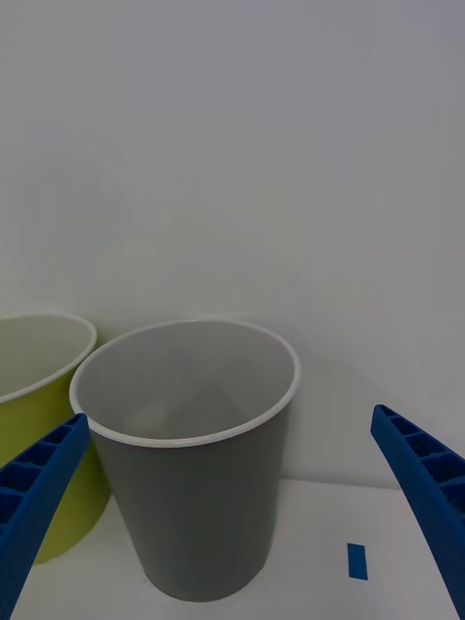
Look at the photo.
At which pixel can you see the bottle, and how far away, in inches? No bottle in view, so I can't say.
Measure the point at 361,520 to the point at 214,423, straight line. About 8.3 inches.
